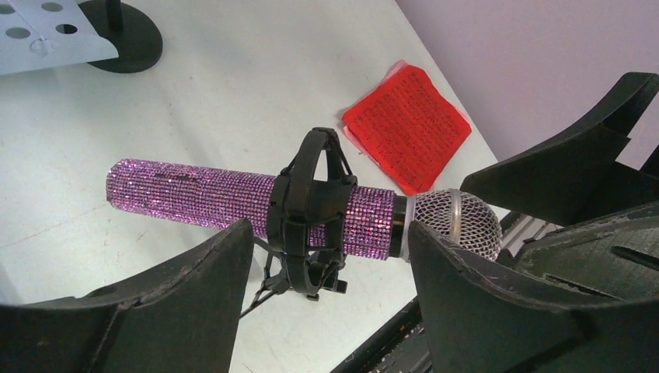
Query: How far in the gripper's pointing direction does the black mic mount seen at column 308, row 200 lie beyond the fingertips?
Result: 0.6 in.
